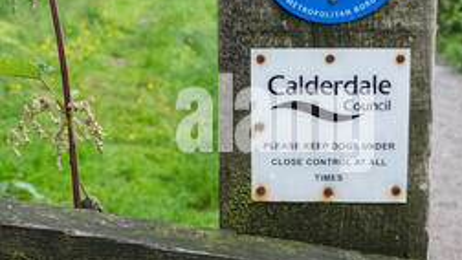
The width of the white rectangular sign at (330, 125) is 4 inches.
